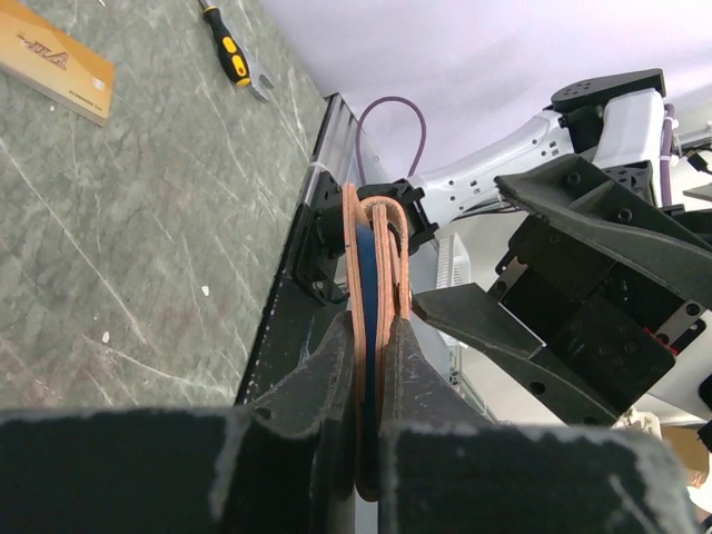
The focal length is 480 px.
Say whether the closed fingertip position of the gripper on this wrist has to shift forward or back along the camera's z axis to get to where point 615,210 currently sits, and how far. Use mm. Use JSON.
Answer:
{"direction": "forward", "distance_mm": 56}

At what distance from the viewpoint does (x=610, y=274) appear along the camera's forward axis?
0.229 metres

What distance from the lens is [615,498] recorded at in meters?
0.029

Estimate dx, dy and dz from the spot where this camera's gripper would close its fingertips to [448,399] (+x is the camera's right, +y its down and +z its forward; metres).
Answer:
(0.008, 0.005, -0.067)

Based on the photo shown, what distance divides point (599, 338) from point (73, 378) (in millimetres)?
329

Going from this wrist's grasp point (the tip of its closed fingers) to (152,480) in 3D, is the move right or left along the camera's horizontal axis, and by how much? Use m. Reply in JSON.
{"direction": "left", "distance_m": 0.021}

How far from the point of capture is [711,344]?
21.2cm

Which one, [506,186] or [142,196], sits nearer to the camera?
[506,186]

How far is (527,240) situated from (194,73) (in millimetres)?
413

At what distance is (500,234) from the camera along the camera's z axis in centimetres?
123.0

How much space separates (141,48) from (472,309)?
411mm

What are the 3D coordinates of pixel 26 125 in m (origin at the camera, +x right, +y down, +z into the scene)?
(-0.227, -0.098, 0.351)

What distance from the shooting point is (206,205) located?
1.587 feet

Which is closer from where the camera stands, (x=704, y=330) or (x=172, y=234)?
(x=704, y=330)

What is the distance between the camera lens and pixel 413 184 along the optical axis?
0.564m

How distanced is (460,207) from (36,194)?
0.406 meters

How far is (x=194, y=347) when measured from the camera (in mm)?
428

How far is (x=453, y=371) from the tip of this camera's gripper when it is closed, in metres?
0.865

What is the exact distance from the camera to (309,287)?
1.919 feet

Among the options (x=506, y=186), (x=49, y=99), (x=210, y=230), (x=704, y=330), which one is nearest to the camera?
(x=506, y=186)

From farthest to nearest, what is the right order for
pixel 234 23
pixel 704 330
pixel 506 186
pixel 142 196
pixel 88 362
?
pixel 234 23 > pixel 142 196 > pixel 88 362 > pixel 704 330 > pixel 506 186

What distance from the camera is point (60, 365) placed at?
1.086ft

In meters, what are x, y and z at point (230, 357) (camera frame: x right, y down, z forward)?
(-0.116, 0.085, 0.462)

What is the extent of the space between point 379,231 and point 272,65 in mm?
605

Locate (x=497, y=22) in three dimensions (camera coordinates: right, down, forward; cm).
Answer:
(20.6, -35.5, 67.9)

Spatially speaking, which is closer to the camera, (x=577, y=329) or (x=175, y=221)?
(x=577, y=329)
